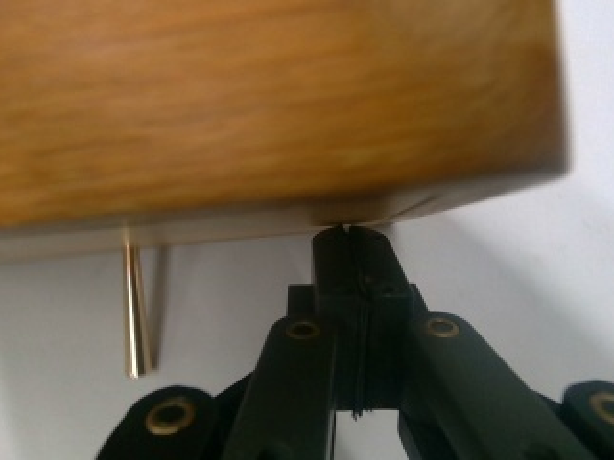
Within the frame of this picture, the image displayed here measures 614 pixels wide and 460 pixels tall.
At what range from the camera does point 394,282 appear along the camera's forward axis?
0.078m

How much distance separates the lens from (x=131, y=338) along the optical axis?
0.476ft

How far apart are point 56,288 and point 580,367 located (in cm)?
17.8

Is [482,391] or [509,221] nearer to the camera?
[482,391]

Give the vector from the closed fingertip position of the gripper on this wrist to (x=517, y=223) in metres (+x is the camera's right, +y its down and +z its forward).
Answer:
(0.061, -0.009, 0.028)

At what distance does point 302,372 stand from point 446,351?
0.023 meters

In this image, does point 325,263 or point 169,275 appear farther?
point 169,275

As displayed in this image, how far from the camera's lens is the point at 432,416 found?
0.208ft

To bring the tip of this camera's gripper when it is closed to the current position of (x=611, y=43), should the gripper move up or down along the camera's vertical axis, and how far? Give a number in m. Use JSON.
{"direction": "up", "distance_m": 0.082}

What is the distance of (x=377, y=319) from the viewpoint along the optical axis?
2.94 inches

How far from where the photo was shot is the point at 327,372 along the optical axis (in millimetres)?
60

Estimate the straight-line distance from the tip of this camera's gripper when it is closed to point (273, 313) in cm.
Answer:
4.1

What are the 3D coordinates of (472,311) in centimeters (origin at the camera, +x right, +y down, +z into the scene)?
(5.2, 2.6, 13.0)

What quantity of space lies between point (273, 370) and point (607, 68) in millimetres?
179

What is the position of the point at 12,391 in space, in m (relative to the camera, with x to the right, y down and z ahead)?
(-0.101, 0.055, 0.143)

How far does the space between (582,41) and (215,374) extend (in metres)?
0.192

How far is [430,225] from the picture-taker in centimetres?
14.3

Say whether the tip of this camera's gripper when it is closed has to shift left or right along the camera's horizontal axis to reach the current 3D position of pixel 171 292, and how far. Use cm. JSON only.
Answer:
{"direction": "left", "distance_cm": 5.8}

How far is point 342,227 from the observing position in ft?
0.364

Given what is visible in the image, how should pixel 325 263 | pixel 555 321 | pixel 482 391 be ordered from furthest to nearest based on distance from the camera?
pixel 555 321 → pixel 325 263 → pixel 482 391

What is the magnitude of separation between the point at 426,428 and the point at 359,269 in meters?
0.031

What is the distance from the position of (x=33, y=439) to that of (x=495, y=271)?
16.0 cm

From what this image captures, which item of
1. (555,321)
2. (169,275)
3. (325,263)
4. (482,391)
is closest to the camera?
(482,391)

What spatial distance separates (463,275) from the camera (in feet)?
0.444

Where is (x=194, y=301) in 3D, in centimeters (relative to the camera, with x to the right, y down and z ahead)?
(-3.9, 2.5, 14.7)

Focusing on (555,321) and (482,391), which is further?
(555,321)

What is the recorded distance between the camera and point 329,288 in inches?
3.04
